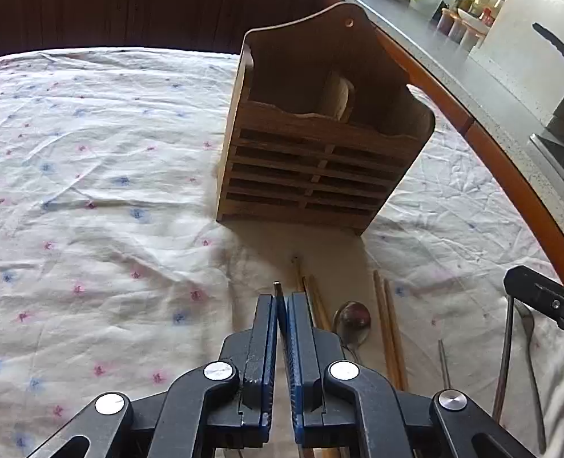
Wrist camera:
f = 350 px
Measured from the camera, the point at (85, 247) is 9.4 in away.
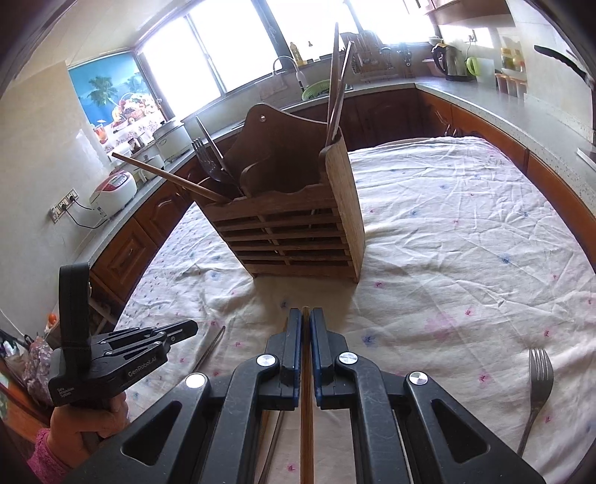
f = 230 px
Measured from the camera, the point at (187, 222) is 20.7 in away.
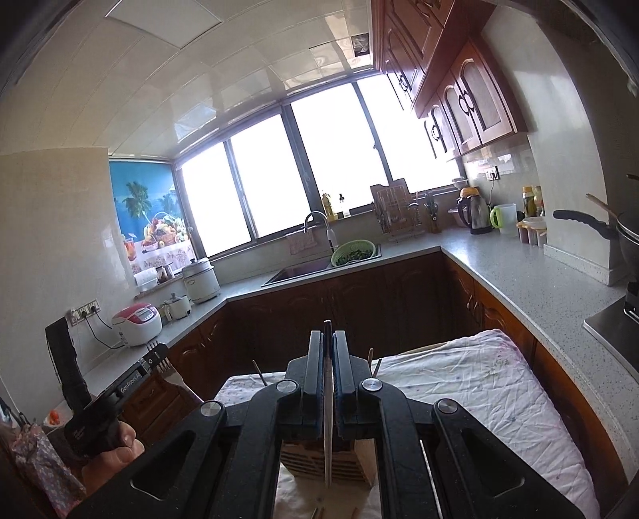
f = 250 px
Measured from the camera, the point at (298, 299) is 59.7 in away.
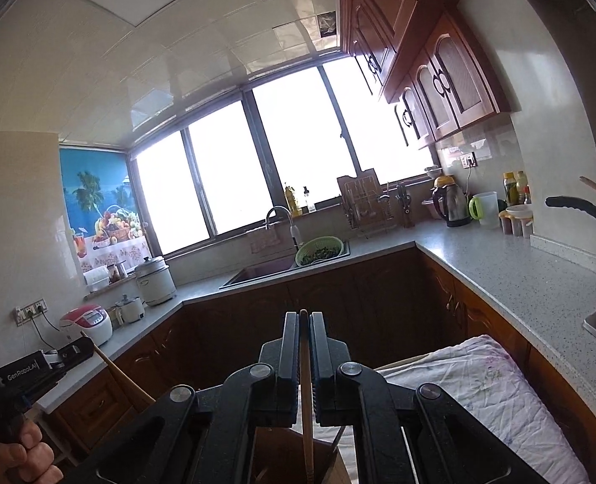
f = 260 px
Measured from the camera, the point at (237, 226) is 86.3 in away.
